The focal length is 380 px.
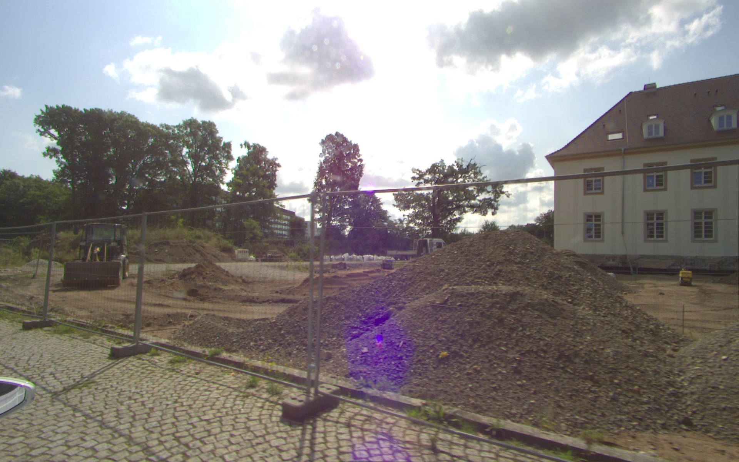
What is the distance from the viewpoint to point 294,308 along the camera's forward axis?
38.6 feet

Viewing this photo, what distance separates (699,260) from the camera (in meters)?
28.7

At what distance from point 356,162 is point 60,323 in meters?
69.0

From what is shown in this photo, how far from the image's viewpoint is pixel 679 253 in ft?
96.4

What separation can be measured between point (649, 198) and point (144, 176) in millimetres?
81983

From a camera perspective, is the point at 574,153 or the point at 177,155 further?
the point at 177,155

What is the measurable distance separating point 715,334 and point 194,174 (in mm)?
84452

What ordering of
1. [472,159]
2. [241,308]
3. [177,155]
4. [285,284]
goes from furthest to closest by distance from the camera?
[177,155] → [472,159] → [285,284] → [241,308]

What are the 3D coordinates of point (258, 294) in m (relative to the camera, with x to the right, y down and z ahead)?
(-4.39, 2.16, 14.94)

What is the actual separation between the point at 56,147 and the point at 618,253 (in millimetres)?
95084

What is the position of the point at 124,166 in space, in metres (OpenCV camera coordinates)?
(-47.09, -13.28, 72.56)

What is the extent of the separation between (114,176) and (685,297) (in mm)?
84803

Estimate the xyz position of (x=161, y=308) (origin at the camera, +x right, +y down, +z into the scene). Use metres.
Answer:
(-6.02, 1.97, 10.91)

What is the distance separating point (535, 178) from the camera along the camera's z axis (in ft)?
8.61

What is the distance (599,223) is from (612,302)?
3044 cm

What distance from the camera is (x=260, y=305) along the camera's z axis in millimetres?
12141

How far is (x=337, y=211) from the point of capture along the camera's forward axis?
6708 centimetres

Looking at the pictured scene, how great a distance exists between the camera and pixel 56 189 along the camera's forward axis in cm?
7938

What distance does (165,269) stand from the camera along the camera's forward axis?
73.7 ft

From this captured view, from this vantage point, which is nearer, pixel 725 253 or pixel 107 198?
pixel 725 253

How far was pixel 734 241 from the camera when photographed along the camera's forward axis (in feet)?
90.9

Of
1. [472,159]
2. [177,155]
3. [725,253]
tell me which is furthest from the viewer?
[177,155]

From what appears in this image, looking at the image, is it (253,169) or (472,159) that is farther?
(253,169)
